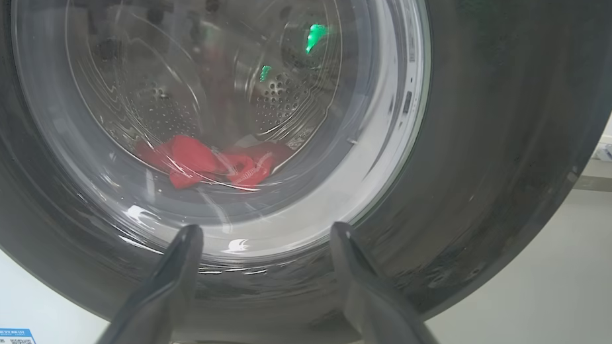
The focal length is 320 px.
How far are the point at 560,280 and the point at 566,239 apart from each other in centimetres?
31.5

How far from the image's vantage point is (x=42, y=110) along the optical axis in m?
0.27

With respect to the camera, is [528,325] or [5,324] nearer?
[5,324]

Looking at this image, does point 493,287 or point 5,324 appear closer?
point 5,324

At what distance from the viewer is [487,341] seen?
2.346 feet

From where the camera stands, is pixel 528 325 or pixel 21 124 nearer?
pixel 21 124

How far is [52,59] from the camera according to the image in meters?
0.27

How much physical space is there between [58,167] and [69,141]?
1.07 inches

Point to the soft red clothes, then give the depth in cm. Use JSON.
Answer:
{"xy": [199, 165], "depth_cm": 38.7}

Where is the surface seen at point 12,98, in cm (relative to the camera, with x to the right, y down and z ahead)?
(-25.0, -6.5, 24.9)

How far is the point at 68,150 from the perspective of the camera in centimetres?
29.2

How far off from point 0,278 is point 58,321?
0.10m

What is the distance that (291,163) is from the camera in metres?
0.40

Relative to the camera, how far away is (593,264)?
3.655 ft

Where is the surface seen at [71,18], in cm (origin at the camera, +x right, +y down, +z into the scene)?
(-20.4, -13.5, 26.7)

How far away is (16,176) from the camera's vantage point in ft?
0.83

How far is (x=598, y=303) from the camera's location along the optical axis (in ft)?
3.06

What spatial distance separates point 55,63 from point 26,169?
0.10 metres
